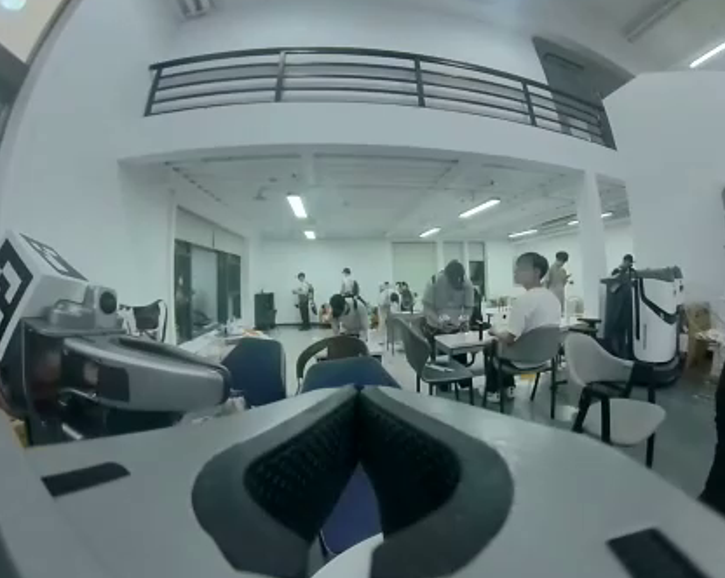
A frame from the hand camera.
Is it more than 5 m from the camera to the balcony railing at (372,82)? No.
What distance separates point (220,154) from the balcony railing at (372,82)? 1.89 m.
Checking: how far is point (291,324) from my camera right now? 5.79 m.
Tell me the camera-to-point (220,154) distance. 2.30 m.
